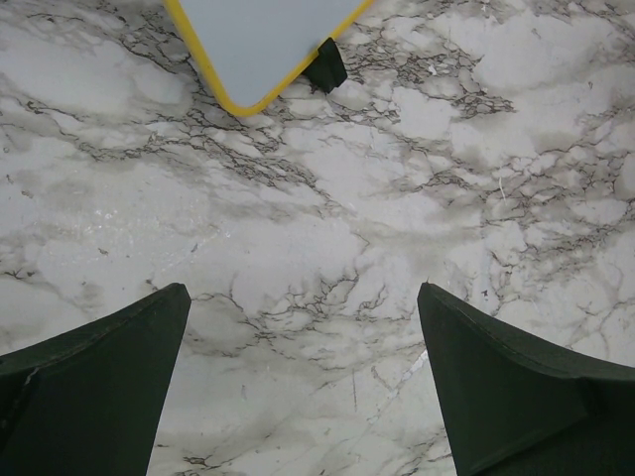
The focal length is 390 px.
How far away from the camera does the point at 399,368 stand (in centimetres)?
30.6

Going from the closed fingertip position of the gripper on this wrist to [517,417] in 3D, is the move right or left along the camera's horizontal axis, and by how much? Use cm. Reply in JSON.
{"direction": "right", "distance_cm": 4.6}

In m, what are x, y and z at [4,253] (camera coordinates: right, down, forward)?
(-0.188, 0.006, 0.228)

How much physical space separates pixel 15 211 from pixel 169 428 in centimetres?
16.5

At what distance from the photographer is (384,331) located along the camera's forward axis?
30.3cm

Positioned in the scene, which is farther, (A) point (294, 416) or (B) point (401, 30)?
(B) point (401, 30)

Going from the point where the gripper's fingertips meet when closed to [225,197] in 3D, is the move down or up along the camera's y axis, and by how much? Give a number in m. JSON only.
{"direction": "up", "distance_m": 0.050}

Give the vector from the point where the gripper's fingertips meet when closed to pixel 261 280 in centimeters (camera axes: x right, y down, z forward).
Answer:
(-3.5, 0.8, 12.6)

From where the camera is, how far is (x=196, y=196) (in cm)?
26.4

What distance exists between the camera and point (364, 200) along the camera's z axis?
0.303m

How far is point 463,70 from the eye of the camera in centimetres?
33.8

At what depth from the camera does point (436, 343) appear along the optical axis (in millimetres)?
129

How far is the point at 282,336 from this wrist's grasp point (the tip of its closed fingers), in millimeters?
139

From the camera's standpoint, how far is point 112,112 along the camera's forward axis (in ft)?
0.819

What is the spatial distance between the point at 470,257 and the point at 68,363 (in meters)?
0.311

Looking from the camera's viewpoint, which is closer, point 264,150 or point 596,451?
point 596,451

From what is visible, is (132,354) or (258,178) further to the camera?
(258,178)

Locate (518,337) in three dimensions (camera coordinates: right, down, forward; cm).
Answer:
(4.7, 2.2, 9.1)

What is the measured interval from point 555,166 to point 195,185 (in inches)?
12.84

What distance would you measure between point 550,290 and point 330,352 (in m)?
0.220

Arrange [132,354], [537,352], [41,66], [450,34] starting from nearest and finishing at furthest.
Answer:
[537,352], [132,354], [41,66], [450,34]

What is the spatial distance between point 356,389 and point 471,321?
0.698 ft

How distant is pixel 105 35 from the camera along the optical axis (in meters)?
0.250

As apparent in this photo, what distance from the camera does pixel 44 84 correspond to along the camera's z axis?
0.782 feet

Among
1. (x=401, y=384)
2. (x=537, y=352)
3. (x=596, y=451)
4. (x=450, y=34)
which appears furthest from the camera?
(x=450, y=34)

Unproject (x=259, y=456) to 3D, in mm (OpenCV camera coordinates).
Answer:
(-43, 149, 270)

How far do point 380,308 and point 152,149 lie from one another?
20.0 cm
